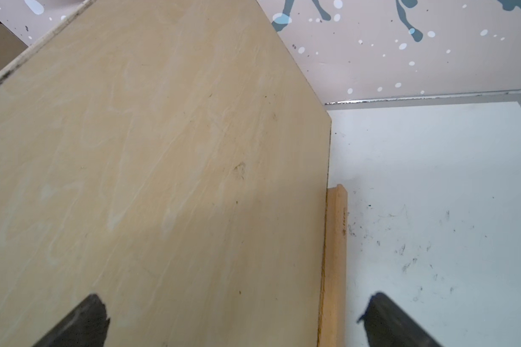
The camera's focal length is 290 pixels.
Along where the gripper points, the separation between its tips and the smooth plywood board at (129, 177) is 7.0cm.
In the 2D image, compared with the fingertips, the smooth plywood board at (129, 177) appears higher.
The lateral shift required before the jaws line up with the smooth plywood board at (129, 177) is 6.0cm to the left.
